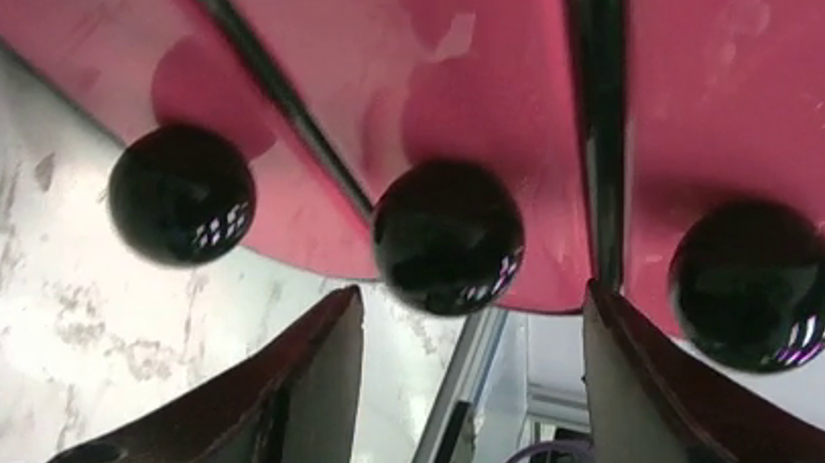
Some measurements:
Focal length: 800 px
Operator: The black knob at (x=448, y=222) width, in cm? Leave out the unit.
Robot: 2.8
